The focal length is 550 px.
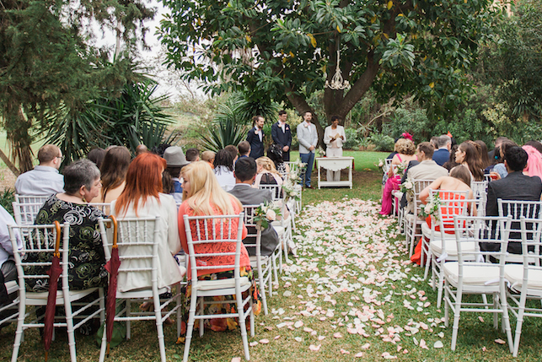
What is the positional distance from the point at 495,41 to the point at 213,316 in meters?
10.8

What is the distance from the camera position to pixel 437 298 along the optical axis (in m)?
5.05

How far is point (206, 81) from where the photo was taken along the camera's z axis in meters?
12.8

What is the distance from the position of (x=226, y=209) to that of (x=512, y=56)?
10590mm

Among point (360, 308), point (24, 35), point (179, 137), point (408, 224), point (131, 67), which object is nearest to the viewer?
point (360, 308)

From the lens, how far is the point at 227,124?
542 inches

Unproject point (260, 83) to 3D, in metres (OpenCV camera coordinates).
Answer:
(-0.19, -1.97, 10.99)

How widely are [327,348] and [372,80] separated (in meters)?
9.38

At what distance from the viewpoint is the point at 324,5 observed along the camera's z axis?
10097mm

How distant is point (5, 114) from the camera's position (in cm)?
864

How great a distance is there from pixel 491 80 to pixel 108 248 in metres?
11.9

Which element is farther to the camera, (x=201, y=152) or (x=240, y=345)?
(x=201, y=152)

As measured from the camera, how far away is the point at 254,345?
4591 millimetres

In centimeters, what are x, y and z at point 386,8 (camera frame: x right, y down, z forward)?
(236, -353, 1077)

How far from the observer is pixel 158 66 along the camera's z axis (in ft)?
72.1

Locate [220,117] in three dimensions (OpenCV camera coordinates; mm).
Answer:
(-1274, -1655, 14371)

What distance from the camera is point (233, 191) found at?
5455 mm

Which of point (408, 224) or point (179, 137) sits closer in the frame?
point (408, 224)

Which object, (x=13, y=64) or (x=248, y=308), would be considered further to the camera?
(x=13, y=64)

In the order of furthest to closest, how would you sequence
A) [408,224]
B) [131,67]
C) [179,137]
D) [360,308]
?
[179,137] → [131,67] → [408,224] → [360,308]

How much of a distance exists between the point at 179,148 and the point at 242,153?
1.62 meters

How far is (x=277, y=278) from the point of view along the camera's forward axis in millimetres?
6018

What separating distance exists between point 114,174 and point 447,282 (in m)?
3.15
